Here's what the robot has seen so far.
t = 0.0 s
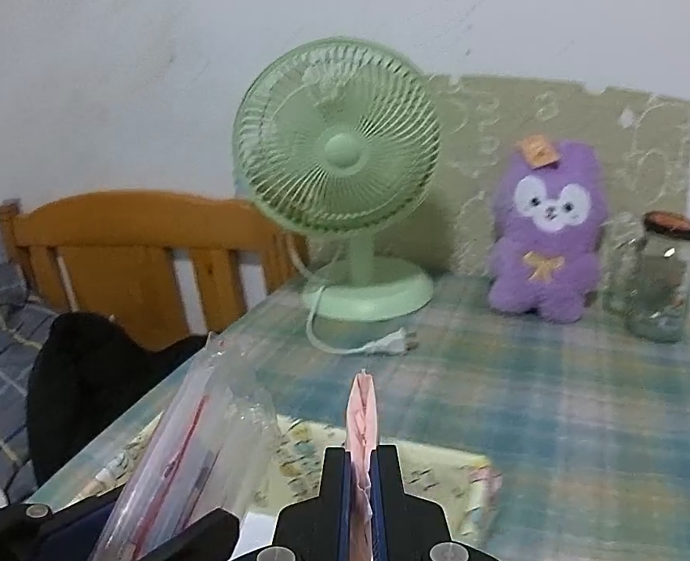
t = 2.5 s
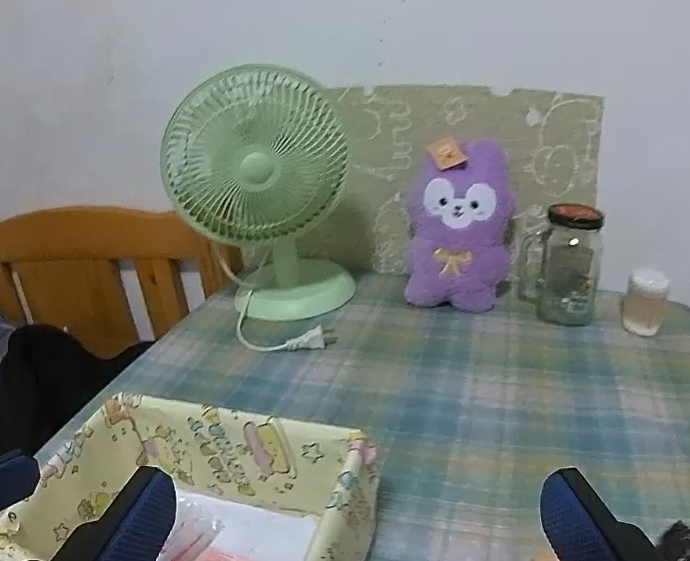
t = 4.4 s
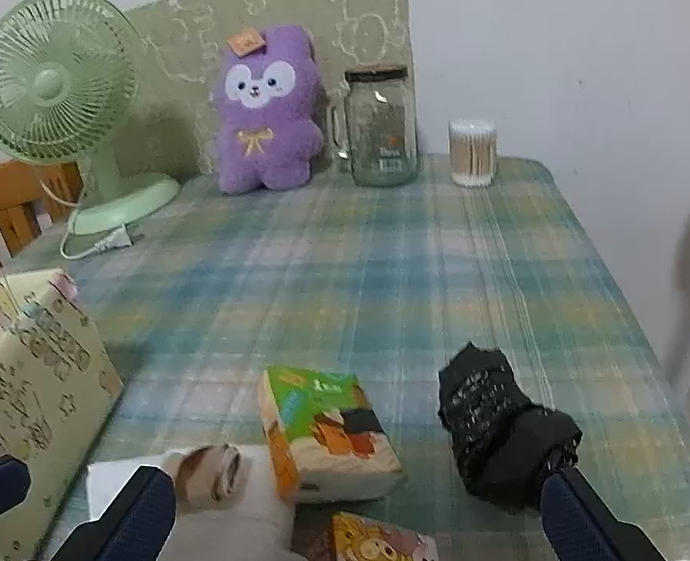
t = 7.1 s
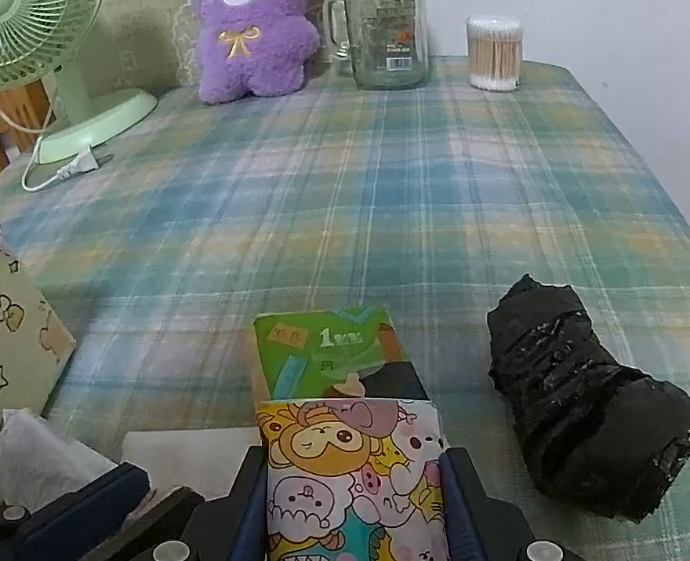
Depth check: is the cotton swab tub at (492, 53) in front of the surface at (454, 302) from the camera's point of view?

no

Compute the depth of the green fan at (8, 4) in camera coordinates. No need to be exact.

327 mm

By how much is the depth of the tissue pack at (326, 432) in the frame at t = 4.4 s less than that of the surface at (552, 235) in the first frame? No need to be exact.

307 mm

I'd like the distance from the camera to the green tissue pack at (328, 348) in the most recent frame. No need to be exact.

166 mm

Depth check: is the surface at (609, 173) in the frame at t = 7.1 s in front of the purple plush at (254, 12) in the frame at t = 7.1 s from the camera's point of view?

yes

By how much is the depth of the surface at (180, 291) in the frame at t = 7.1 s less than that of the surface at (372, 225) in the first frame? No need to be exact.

267 mm

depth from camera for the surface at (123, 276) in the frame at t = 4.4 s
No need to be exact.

457 mm

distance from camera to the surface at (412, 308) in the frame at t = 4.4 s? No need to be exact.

350 mm

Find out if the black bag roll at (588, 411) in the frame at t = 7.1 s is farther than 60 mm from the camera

yes

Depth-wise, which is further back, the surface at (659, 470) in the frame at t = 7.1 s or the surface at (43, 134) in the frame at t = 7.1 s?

the surface at (43, 134) in the frame at t = 7.1 s

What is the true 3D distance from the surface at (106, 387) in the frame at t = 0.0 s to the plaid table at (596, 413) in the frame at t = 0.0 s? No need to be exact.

794 mm

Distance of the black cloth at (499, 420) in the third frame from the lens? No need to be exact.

208 mm

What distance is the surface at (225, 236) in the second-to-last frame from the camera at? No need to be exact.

501 mm

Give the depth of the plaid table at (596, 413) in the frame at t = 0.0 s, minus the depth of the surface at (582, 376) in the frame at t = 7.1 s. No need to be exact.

236 mm

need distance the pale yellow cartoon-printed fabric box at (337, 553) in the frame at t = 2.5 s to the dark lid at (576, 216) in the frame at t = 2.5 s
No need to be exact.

463 mm

